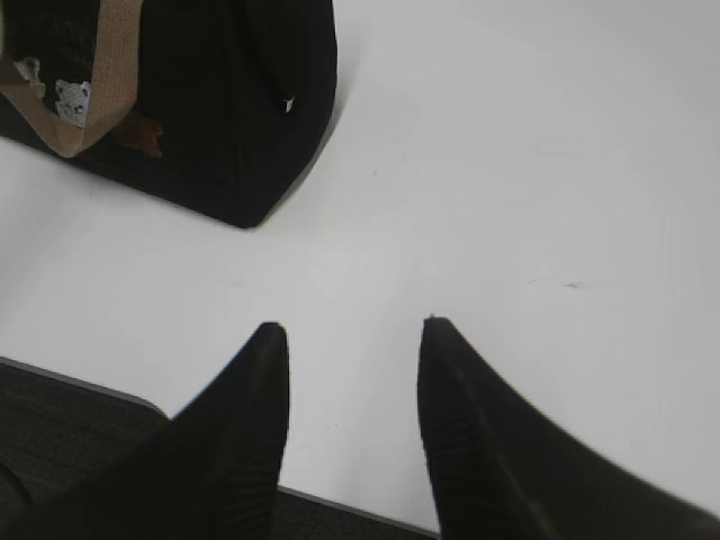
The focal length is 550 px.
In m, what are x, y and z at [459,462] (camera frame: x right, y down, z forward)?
(0.015, 0.034, 0.088)

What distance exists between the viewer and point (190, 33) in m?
0.310

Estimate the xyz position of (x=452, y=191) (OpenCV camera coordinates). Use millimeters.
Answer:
(71, -45, 433)

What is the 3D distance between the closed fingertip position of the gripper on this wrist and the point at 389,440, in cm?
22.2

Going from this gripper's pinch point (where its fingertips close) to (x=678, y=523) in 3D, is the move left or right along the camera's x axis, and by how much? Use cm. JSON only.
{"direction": "right", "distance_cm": 3.3}

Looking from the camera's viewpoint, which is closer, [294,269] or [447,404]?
[447,404]

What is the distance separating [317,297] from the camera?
375 millimetres

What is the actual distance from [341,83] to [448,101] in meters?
0.097

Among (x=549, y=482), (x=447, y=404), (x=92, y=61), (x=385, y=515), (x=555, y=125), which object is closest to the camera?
(x=549, y=482)

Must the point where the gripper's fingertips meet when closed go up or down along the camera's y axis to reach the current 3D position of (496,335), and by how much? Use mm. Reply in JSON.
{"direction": "down", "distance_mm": 32}

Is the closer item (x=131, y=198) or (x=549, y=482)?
(x=549, y=482)

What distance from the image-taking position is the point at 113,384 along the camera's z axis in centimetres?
33.5

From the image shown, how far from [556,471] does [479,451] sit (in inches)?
0.44

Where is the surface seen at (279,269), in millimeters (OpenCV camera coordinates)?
(-58, 14, 386)

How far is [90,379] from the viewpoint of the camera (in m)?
0.336

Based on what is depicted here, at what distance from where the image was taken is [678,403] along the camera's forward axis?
34.8cm

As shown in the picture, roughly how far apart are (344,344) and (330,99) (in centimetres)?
19.1

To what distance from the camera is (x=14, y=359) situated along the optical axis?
0.340 m

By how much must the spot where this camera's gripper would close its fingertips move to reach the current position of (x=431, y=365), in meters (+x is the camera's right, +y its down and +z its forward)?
(0.014, -0.003, -0.015)

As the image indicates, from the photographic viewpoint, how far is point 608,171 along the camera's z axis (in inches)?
17.85

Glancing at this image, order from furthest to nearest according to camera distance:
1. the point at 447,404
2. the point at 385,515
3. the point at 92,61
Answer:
the point at 92,61
the point at 385,515
the point at 447,404

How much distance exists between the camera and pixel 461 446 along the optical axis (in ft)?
0.283

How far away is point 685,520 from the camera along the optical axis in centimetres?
5.7

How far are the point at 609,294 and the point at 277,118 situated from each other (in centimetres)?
26.1

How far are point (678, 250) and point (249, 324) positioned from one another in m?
0.317

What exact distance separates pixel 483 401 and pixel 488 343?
287mm

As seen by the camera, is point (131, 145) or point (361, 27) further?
point (361, 27)
